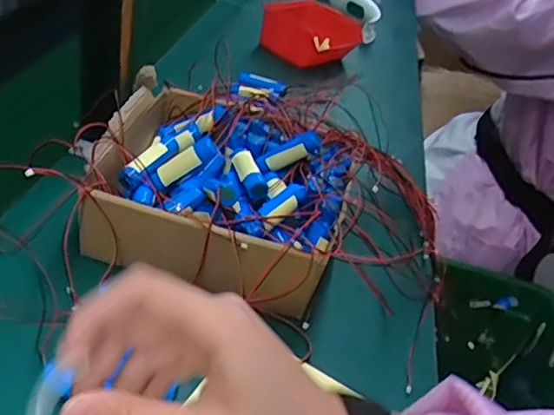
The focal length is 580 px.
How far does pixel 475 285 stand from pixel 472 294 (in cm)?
1.6

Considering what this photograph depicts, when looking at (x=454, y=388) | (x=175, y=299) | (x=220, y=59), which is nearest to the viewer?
(x=175, y=299)

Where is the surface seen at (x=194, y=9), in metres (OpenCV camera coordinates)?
(-0.198, -0.471, 1.374)

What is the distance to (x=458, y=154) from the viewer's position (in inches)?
37.22

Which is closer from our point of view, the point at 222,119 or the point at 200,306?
the point at 200,306

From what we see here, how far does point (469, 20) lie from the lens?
0.659 metres

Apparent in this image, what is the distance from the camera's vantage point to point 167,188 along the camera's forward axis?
51.2 centimetres

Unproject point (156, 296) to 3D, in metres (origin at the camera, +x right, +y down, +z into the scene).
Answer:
(-0.048, 0.036, 0.232)

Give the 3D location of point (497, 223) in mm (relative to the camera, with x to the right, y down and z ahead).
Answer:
(346, 25, 902)

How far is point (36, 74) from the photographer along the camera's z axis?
69.4 cm

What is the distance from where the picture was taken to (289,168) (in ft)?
1.787

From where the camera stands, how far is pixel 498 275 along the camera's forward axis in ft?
2.828

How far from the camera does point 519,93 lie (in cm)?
72.7

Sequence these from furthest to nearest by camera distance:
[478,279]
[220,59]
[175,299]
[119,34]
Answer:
[478,279] > [220,59] > [119,34] > [175,299]

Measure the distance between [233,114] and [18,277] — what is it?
0.839ft

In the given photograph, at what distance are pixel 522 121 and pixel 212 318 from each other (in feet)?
2.271

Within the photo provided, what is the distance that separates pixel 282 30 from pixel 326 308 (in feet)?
1.857

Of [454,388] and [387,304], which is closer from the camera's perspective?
[454,388]

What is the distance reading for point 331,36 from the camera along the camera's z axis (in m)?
0.941

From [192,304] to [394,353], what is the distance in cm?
26.7

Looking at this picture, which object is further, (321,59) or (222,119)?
(321,59)

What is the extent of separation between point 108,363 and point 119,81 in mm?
386

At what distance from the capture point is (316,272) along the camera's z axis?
1.460ft
